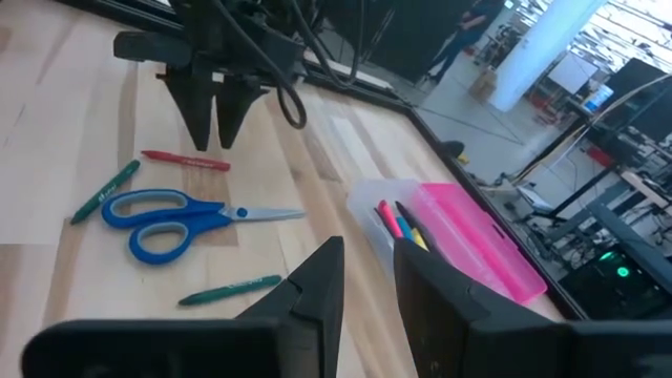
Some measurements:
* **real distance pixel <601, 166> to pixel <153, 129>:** 361.0 centimeters
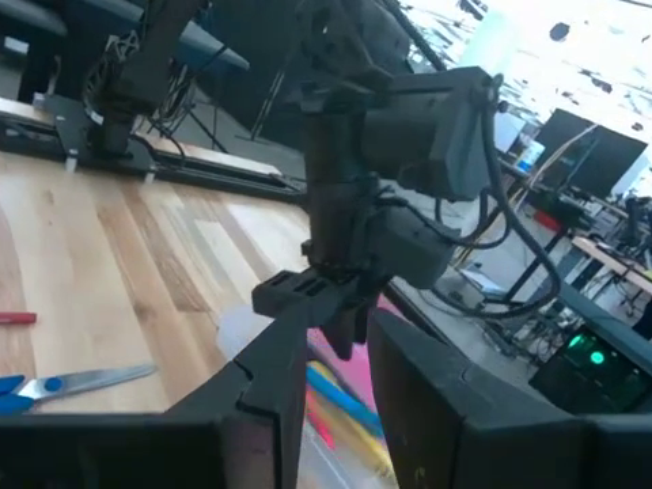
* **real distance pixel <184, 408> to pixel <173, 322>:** 37.8 centimeters
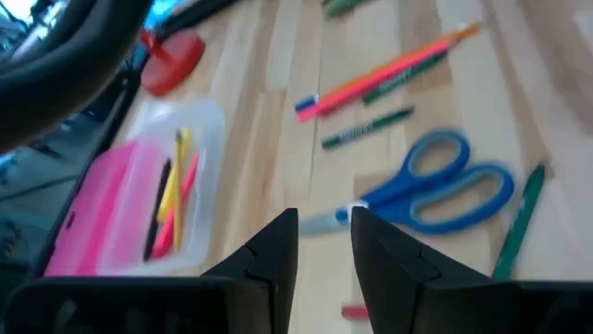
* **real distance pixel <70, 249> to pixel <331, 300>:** 39.5 centimeters
